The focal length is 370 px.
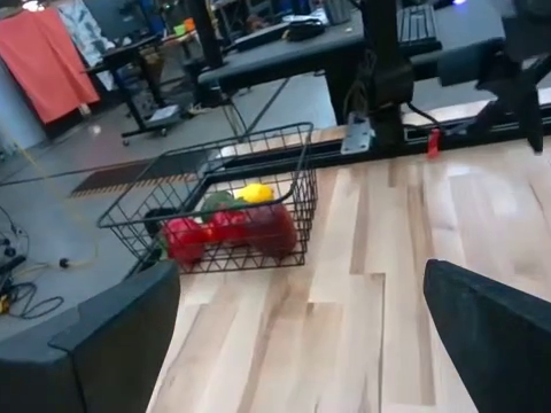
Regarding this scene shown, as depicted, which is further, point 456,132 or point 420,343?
point 456,132

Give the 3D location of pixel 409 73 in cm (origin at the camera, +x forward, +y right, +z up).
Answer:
(57.3, 20.5, 20.4)

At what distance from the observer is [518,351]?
72 mm

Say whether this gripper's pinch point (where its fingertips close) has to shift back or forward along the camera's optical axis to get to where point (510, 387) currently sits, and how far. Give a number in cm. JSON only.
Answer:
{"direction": "back", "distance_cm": 3.5}

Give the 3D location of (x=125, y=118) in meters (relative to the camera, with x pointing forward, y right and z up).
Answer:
(5.249, -2.132, 1.248)

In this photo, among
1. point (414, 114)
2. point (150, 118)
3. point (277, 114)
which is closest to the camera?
point (414, 114)

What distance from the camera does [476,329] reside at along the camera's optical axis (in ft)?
0.275

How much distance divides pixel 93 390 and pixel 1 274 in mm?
3273

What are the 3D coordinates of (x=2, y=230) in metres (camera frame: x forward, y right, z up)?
(3.241, -2.426, -0.209)

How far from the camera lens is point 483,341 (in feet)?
0.267

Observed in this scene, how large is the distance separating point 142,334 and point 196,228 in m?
0.471

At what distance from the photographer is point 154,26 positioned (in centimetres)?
408.6

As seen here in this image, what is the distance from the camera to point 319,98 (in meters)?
3.498

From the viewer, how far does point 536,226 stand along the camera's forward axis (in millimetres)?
428

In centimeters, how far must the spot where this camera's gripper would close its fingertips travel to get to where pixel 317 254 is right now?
39.7

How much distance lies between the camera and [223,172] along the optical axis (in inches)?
30.29

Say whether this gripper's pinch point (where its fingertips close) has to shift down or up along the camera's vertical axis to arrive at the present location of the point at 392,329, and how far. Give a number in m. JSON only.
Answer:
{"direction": "down", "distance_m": 0.104}

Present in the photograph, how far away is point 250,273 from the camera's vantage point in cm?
50.9

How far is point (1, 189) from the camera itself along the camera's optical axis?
14.609 feet

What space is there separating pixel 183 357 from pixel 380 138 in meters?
0.470

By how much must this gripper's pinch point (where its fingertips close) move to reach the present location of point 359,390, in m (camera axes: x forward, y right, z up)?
(0.221, 0.067, -0.145)

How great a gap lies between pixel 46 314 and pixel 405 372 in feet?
7.552

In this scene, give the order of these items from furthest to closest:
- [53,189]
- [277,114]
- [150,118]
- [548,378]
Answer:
[150,118] → [53,189] → [277,114] → [548,378]

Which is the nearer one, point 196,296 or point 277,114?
point 196,296

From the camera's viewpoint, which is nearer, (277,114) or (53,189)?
(277,114)

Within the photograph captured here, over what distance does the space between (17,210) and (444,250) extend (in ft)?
14.057

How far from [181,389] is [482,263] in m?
0.351
